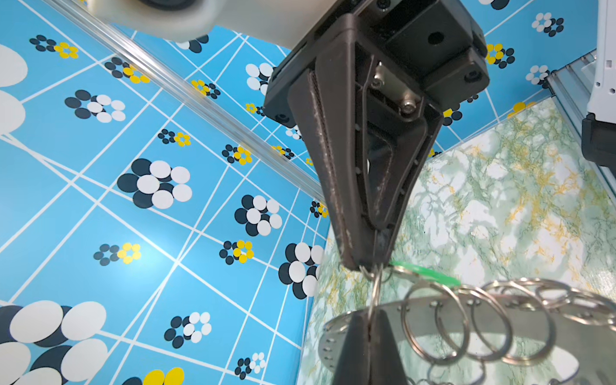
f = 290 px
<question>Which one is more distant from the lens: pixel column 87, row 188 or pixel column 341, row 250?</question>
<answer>pixel column 87, row 188</answer>
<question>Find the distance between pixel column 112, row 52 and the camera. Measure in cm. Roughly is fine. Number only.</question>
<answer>76</answer>
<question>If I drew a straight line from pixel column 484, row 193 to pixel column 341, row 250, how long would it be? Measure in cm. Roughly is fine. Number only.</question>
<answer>57</answer>
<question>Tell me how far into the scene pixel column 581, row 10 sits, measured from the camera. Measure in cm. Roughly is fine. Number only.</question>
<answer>46</answer>
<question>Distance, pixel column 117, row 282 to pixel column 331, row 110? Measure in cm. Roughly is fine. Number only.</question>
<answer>64</answer>
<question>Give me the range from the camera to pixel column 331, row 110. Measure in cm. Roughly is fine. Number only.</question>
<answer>12</answer>
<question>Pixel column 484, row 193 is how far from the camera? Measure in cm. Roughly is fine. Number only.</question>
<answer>56</answer>
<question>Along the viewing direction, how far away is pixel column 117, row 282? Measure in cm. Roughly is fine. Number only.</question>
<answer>63</answer>
